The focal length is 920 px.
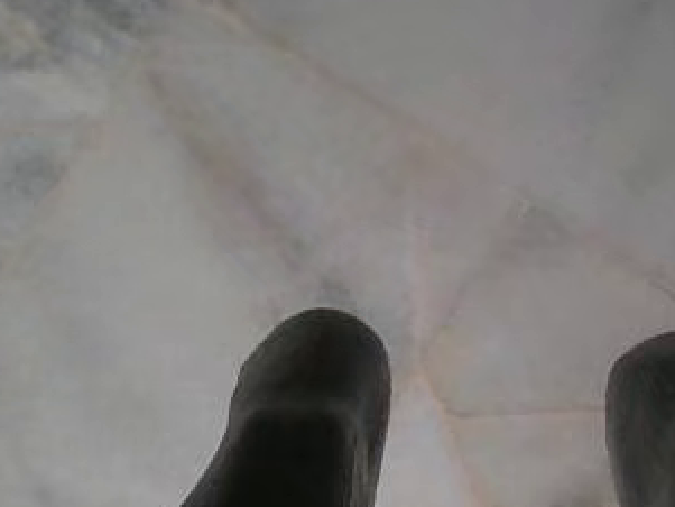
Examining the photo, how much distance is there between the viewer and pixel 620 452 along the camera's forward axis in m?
0.09

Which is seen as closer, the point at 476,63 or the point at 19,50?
the point at 476,63

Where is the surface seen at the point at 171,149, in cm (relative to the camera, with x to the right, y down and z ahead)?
(-11.7, -7.2, 66.4)

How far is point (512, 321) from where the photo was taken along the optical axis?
61.0 centimetres

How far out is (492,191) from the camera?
616 millimetres

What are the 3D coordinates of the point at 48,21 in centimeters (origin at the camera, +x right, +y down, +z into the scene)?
(-20.8, -16.6, 69.2)

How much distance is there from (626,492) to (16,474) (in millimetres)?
665

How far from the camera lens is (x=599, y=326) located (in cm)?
59.9

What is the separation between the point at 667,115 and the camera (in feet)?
1.95

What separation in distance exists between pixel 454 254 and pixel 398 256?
39 millimetres

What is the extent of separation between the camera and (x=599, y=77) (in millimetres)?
605

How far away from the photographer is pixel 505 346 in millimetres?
611

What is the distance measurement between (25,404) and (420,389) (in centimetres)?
29.2

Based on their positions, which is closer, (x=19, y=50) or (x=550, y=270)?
(x=550, y=270)

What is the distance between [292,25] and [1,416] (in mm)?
355

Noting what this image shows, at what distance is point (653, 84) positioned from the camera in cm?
59.7

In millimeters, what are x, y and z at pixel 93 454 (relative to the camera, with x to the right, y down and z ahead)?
(-178, 148, 669)

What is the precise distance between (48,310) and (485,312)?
0.32m

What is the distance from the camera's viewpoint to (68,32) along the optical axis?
2.256 ft

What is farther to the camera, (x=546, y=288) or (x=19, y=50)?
(x=19, y=50)
